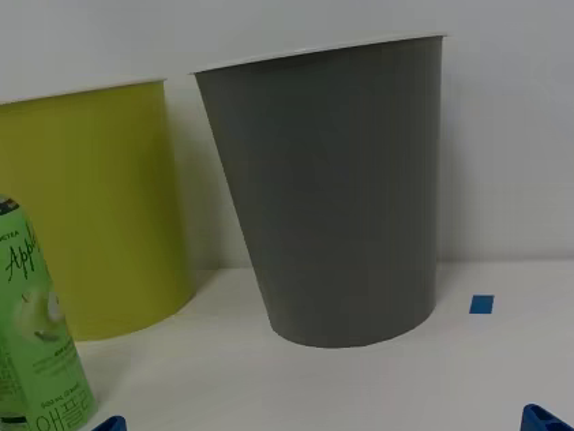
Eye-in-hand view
Is the gray bin located at (342, 201) small enough across to fit a 7 centimetres opening? Write 1 for yes and 0 for no.
0
How far does the camera sit from the green-labelled bottle (cm)? Leave out the unit.
35.1
Depth estimate for the light green bin located at (104, 210), please. In cm, please. Leave out the unit.
48.1
